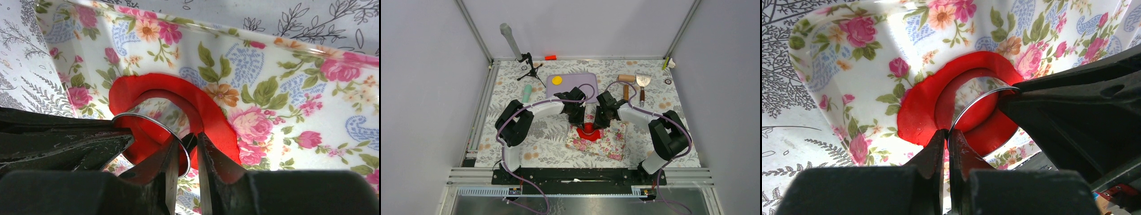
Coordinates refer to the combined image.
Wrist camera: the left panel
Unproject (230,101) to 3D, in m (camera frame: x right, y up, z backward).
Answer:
(0.028, 0.004, -0.142)

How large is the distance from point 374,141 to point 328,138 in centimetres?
2.3

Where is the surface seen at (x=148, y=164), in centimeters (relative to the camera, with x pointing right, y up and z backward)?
(-1.7, -2.4, -8.6)

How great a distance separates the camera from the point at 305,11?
98mm

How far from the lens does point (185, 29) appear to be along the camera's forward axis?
4.87 inches

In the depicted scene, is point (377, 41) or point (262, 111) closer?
point (377, 41)

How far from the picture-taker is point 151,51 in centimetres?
14.2

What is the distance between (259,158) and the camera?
0.163 metres

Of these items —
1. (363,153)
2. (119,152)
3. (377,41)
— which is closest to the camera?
(377,41)

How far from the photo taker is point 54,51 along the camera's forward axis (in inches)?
6.36

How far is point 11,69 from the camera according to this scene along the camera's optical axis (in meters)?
0.229

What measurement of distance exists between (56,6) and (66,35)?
22 millimetres

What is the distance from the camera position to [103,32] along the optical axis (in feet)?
0.485

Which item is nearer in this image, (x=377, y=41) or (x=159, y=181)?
(x=159, y=181)

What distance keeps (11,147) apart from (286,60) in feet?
0.475

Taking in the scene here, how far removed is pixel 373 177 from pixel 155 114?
0.154 meters

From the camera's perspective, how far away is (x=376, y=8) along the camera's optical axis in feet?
0.290
